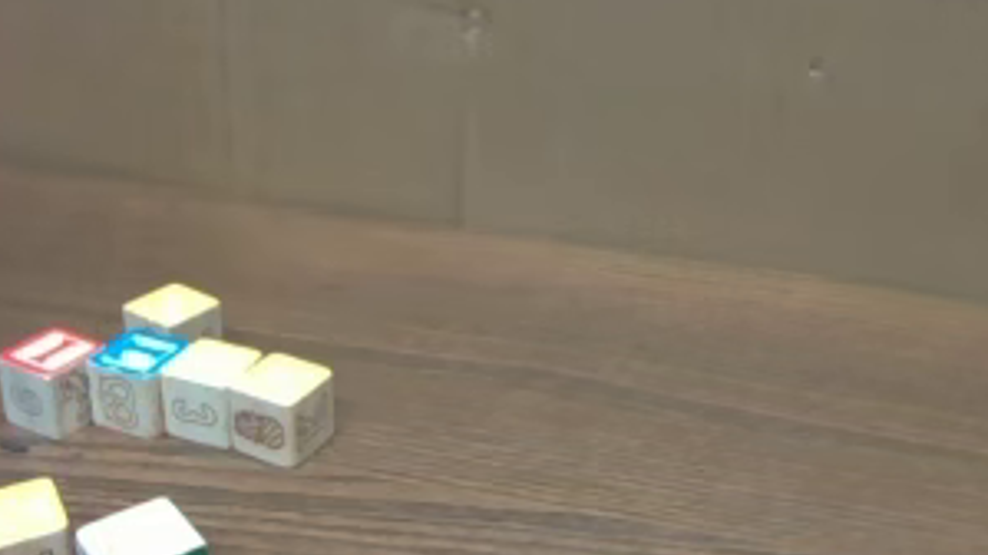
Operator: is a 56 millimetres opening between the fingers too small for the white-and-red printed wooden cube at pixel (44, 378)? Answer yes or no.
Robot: No
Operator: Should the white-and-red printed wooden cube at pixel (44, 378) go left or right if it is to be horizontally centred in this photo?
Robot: Right
